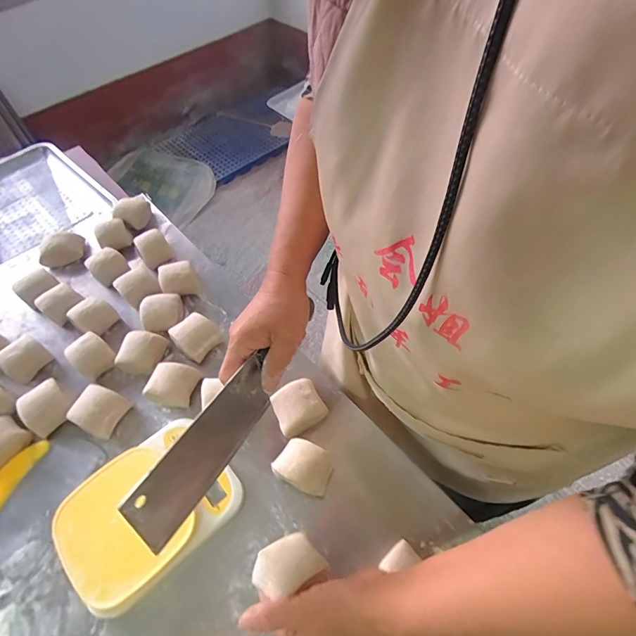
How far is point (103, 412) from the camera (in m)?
0.535
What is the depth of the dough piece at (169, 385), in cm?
57.0
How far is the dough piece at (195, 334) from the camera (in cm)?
61.8
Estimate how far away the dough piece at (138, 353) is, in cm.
60.1
